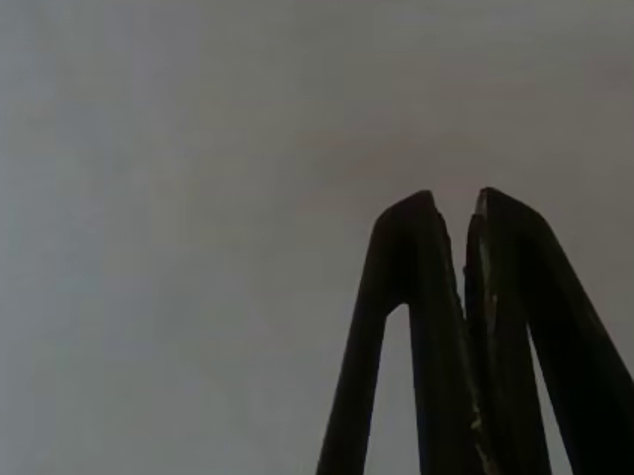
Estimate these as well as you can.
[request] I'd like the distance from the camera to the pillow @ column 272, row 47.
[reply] around 0.181 meters
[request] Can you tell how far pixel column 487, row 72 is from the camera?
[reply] around 0.170 meters
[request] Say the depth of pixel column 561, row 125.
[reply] around 0.167 meters
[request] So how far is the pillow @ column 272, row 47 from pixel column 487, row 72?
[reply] around 0.040 meters
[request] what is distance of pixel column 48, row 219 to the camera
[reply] around 0.188 meters
